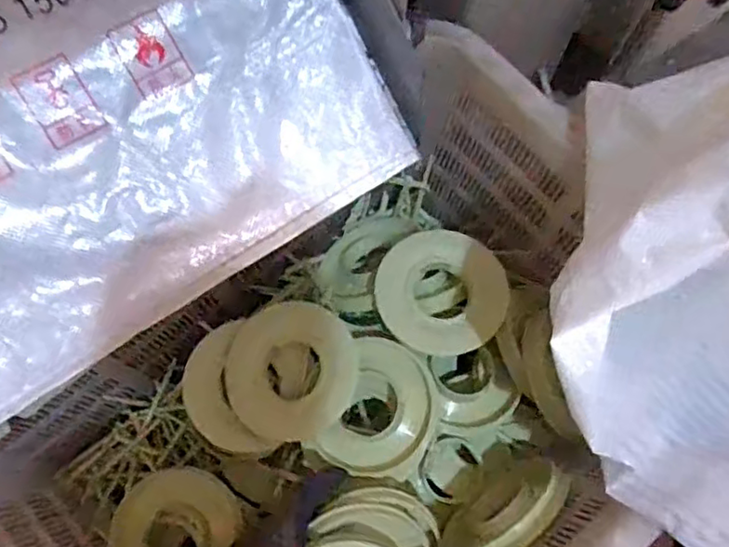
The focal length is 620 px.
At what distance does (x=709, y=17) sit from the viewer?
954mm

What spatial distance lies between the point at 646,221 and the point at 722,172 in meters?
0.046

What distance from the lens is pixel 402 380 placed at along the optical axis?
63.0 cm

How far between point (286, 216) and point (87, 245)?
16.8cm

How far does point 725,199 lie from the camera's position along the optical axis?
0.335 meters

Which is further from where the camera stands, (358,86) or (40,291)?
(358,86)

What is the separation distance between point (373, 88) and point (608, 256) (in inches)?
10.99

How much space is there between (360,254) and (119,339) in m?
0.297

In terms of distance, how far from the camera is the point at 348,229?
2.418 ft

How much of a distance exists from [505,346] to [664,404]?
180mm

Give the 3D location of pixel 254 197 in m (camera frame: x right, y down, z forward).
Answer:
(-0.098, -0.067, 0.551)

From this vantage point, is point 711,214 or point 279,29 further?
point 279,29

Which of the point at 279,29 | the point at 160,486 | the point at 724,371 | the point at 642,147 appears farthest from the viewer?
the point at 160,486

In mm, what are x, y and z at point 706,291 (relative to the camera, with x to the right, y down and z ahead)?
(270, 14, 491)

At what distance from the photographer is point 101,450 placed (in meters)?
0.690

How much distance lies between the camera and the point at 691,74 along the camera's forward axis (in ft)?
1.437

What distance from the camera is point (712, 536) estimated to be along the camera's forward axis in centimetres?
40.9

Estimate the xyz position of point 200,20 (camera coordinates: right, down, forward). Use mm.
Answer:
(-136, -210, 518)

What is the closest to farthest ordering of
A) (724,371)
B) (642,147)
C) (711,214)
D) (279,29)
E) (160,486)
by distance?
(711,214) < (642,147) < (724,371) < (279,29) < (160,486)

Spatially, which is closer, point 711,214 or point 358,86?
point 711,214

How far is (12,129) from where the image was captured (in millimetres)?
486

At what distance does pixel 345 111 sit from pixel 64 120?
0.233 meters

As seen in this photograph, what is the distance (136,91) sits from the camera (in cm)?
51.2
